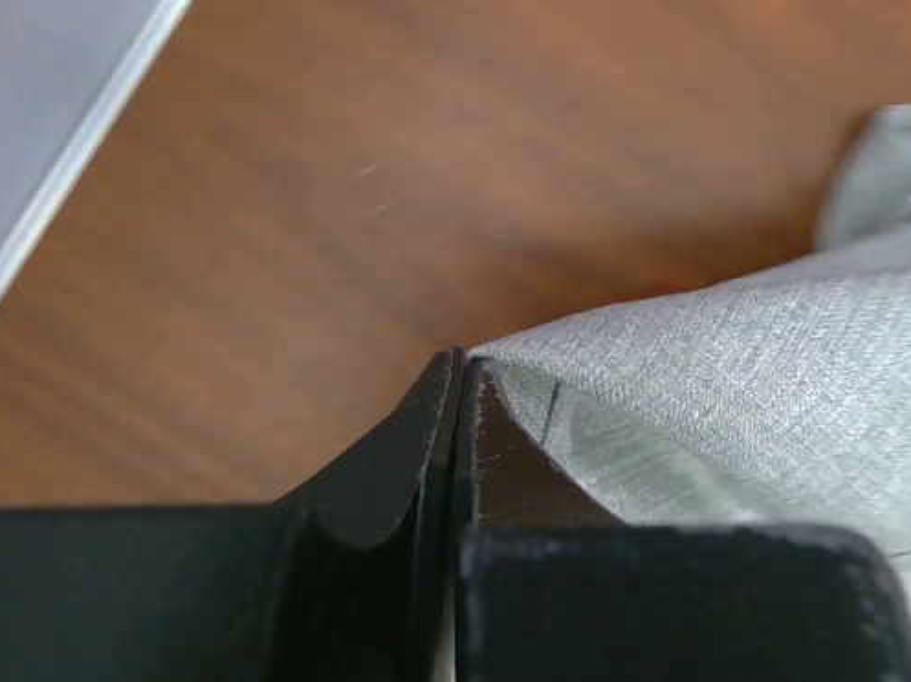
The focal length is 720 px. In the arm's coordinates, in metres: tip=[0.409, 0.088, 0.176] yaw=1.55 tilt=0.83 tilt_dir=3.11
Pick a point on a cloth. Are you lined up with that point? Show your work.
Cloth: at (878, 385)
Where the gripper would land if it went straight down: (473, 309)
Error right in the image: about 0.109 m
Error up in the image: about -0.011 m
Image right, in the arm's axes = (cos(yaw), sin(yaw)) = (cos(1.55), sin(1.55)) = (0.021, 1.000)
Image up, in the arm's axes = (-sin(yaw), cos(yaw)) = (-1.000, 0.021)
Move = error right * image right + error up * image up = 0.109 * (0.021, 1.000) + (-0.011) * (-1.000, 0.021) = (0.013, 0.109) m
Target = tip + move = (0.409, 0.088) + (0.013, 0.109) = (0.422, 0.197) m
Distance to move = sqrt(0.013^2 + 0.109^2) = 0.110 m
Lined up (within 0.02 m)? 0.110 >= 0.02, so no
